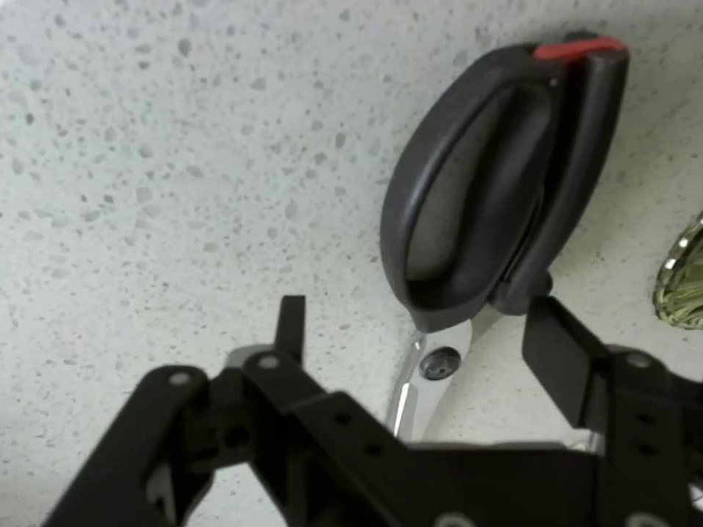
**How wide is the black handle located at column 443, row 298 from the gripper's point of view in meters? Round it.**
~0.05 metres

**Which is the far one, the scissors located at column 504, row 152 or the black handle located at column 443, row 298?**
the black handle

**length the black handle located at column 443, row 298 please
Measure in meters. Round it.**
~0.09 metres

